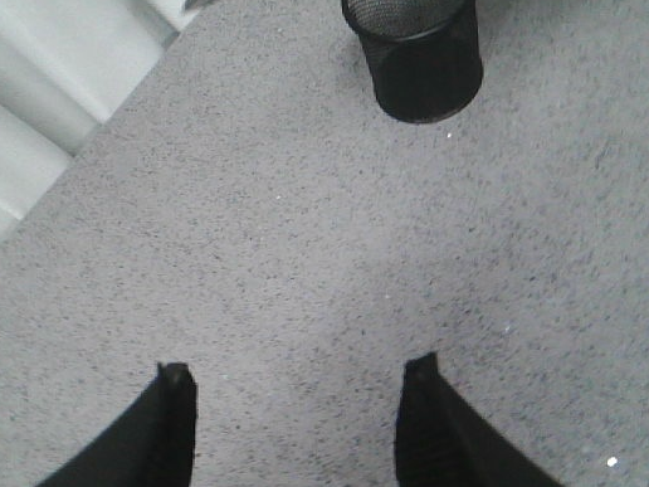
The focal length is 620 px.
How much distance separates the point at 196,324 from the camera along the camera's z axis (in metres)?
0.44

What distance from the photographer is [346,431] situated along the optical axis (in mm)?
388

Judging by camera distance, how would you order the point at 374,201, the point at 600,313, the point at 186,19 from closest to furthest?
the point at 600,313 → the point at 374,201 → the point at 186,19

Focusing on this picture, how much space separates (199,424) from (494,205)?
9.68 inches

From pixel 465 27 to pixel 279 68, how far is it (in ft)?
0.60

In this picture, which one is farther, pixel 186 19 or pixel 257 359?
pixel 186 19

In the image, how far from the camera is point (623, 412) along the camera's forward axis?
35.4cm

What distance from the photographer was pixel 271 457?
393 millimetres

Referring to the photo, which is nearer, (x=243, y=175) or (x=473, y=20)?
(x=473, y=20)

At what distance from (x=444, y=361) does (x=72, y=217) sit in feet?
1.07

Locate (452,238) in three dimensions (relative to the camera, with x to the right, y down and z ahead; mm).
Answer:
(86, -3, 421)

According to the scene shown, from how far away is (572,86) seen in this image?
444 mm

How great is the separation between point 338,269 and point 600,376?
17.2 cm

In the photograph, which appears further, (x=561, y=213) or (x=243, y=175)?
(x=243, y=175)

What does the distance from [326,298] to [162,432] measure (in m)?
0.34

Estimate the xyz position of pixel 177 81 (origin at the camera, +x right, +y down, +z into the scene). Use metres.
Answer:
(-0.131, -0.145, 0.548)

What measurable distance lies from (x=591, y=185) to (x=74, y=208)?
399 mm

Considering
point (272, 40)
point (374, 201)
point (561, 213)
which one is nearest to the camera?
point (561, 213)

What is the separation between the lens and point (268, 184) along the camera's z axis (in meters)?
0.48

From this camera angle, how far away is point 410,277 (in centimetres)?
41.7

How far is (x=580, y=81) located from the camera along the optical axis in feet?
1.45

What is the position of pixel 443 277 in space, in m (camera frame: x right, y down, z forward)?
(0.078, 0.022, 0.411)

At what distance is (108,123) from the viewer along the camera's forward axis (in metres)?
0.55
